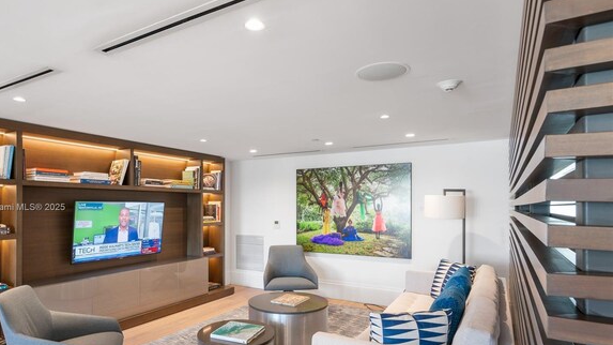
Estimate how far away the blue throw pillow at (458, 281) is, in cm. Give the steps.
Endpoints: (471, 267), (465, 296)
Real span ≈ 24.8 cm
Span in the image = √((471 - 465)² + (296 - 267)²) = 30 px
Focal length ≈ 350 px
Depth = focal length · real span / span in the image = 350 · 24.8 / 30 = 289.3 cm
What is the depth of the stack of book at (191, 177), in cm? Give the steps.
Endpoints: (193, 165), (193, 189)
Real span ≈ 37.7 cm
Span in the image = 189 - 165 = 24 px
Depth = focal length · real span / span in the image = 350 · 37.7 / 24 = 549.8 cm
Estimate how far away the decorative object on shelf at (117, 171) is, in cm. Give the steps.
Endpoints: (120, 158), (115, 185)
Real span ≈ 34.7 cm
Span in the image = √((120 - 115)² + (185 - 158)²) = 27 px
Depth = focal length · real span / span in the image = 350 · 34.7 / 27 = 449.8 cm
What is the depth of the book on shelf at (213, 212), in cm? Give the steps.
Endpoints: (212, 200), (212, 221)
Real span ≈ 35.3 cm
Span in the image = 221 - 200 = 21 px
Depth = focal length · real span / span in the image = 350 · 35.3 / 21 = 588.3 cm
